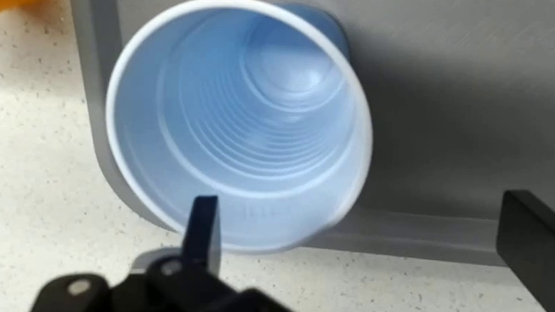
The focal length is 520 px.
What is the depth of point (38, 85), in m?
0.325
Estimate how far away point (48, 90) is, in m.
0.325
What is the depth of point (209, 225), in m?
0.138
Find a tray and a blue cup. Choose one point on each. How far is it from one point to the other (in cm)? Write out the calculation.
Tray: pixel (524, 12), depth ≈ 24.8 cm
Blue cup: pixel (239, 117), depth ≈ 25.8 cm
Gap across the image ≈ 14.5 cm
Depth gap = 25.8 - 24.8 = 1.0 cm
Distance = √(gap across the image² + depth gap²) = √(14.5² + 1.0²) = 14.5 cm
